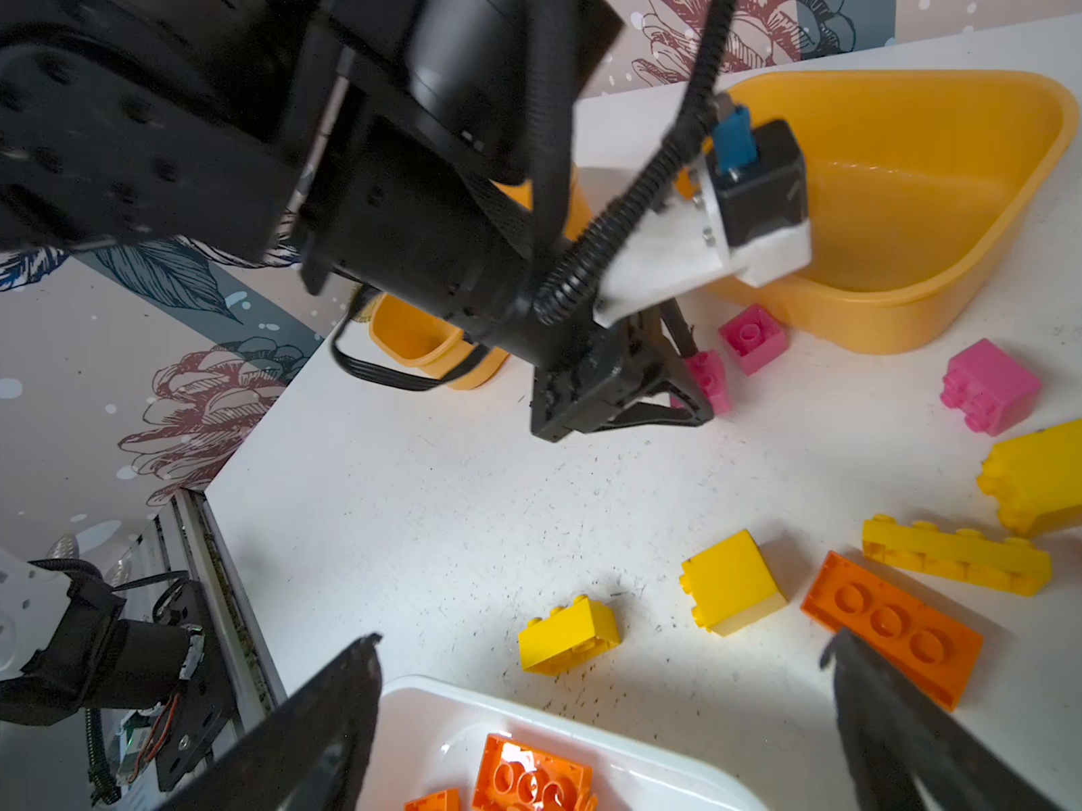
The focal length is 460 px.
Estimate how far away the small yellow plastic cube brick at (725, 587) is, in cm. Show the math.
True size ~ 3.8 cm
Opposite edges: (695, 604), (766, 567)
Apparent size = sqrt((766 - 695)**2 + (604 - 567)**2) = 80 px
Depth = focal length * true size / apparent size = 460 * 3.8 / 80 = 21.9 cm
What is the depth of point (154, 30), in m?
0.109
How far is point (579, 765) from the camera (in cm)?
23.1
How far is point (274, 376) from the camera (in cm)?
69.6
